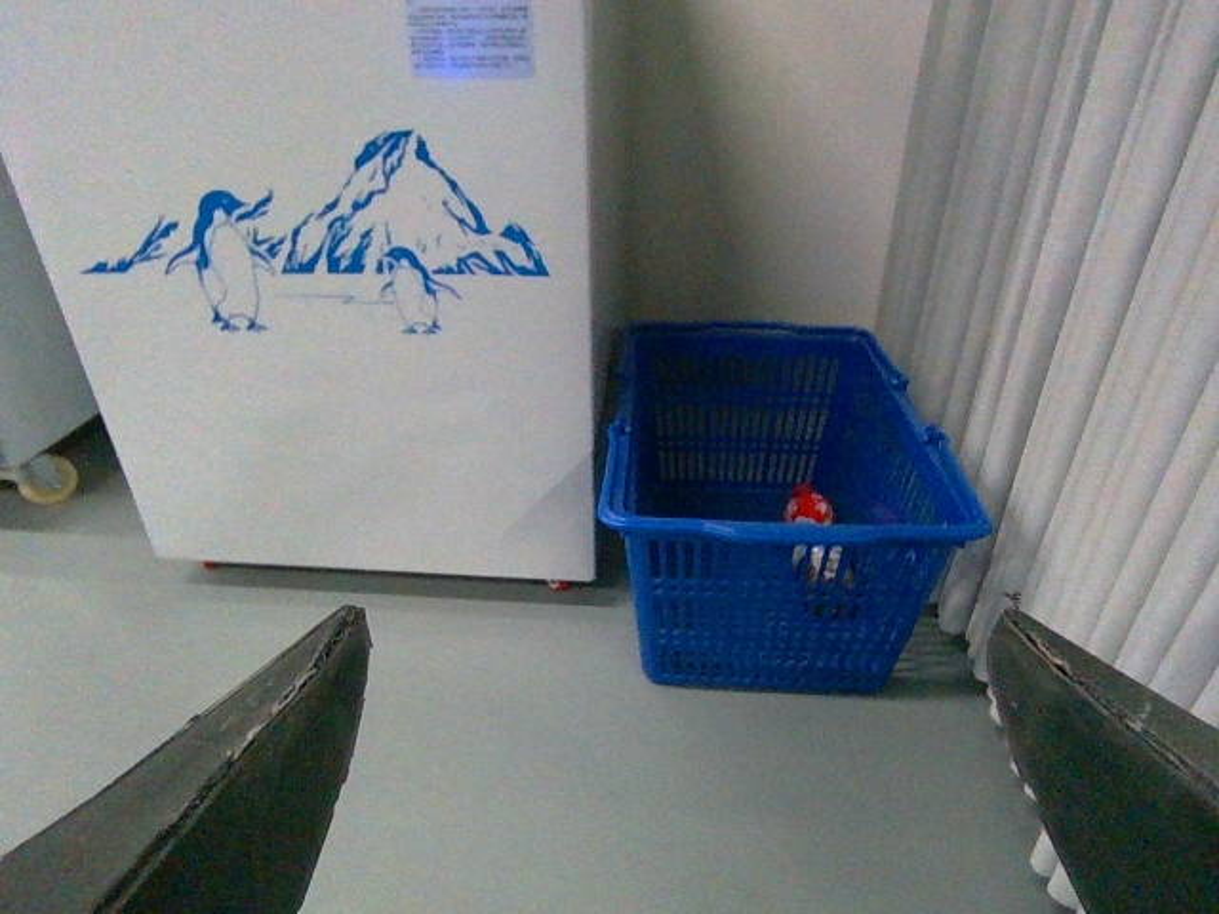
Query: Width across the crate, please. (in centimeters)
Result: 33
